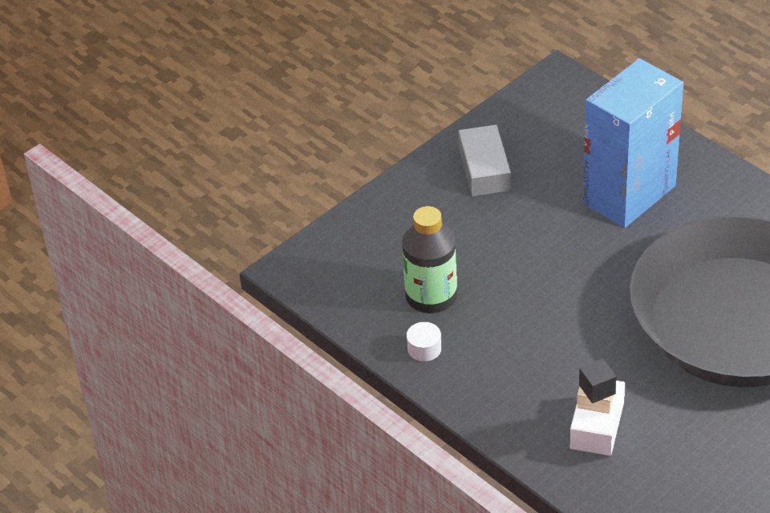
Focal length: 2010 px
**Give the depth of the bottle near column 429, row 263 relative to the camera. I need it in centimetres.**
218 cm

**Quick one: depth of the block near column 597, row 426 in centimetres?**
207 cm

**distance camera the cap near column 423, row 341
I need it in centimetres.**
218 cm

**Say whether the surface at column 743, row 276 is located less than 91 cm from the camera that shot this.**
No

**Relative to the camera, is the surface at column 647, row 292 farther off than the surface at column 30, row 130?**
No

**The surface at column 101, row 334 — depth in centimetres?**
208 cm

**Please tell me the depth of the surface at column 767, row 345 as seen from the camera. I need it in centimetres.**
218 cm

**distance from the cap near column 423, row 341 to the block near column 597, row 426 in centimetres?**
22 cm

